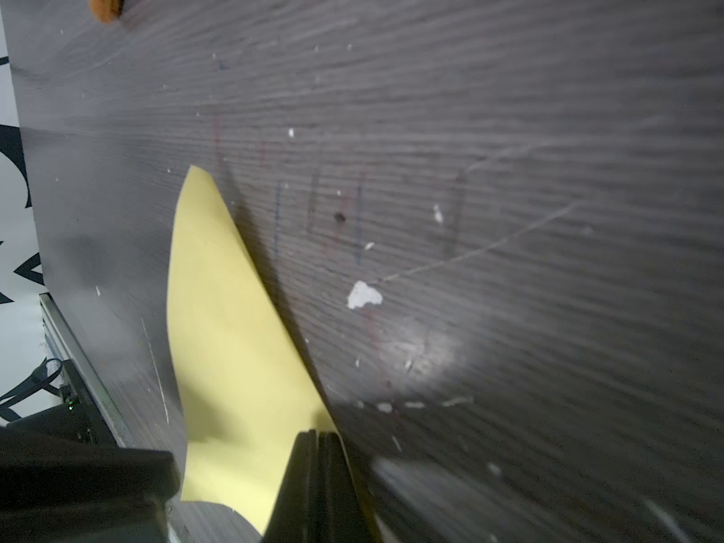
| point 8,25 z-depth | 0.33 m |
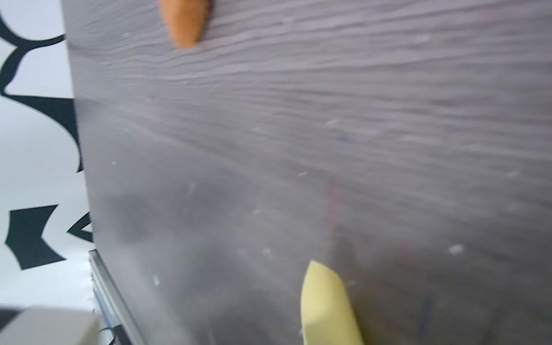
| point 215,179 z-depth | 0.16 m |
